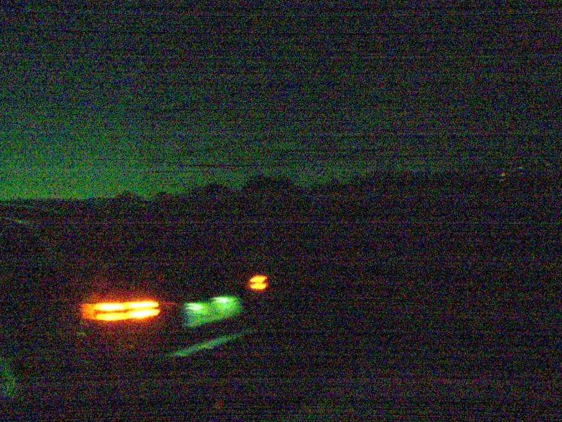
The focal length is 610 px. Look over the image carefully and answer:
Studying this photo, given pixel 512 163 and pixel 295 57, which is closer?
pixel 512 163

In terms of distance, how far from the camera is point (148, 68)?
28.2 m

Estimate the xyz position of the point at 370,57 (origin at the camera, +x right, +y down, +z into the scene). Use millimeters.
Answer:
(3556, -5828, 23681)

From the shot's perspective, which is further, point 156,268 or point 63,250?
point 63,250

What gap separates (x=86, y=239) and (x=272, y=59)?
24519 millimetres

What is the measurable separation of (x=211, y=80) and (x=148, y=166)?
5439 millimetres

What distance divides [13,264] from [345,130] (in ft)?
62.1

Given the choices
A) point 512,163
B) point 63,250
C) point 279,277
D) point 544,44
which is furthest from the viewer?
point 512,163

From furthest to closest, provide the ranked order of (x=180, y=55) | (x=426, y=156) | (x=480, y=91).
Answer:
1. (x=180, y=55)
2. (x=480, y=91)
3. (x=426, y=156)

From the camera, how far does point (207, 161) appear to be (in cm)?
3041

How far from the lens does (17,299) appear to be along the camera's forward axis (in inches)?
138

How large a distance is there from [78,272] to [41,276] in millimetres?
916

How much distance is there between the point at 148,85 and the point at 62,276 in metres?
25.9

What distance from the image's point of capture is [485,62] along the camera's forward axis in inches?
756

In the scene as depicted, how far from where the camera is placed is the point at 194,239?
10.4 ft

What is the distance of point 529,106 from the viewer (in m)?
19.6

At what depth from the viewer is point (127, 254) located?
3559mm

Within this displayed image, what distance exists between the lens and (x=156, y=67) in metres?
27.8

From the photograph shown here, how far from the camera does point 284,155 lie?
89.0 ft

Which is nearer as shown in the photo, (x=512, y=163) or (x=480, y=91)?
(x=480, y=91)

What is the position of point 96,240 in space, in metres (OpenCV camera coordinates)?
(-1.02, 0.16, 3.43)

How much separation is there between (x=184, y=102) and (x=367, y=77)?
820cm

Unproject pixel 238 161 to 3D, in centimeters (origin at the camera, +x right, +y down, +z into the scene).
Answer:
(-200, -228, 2866)
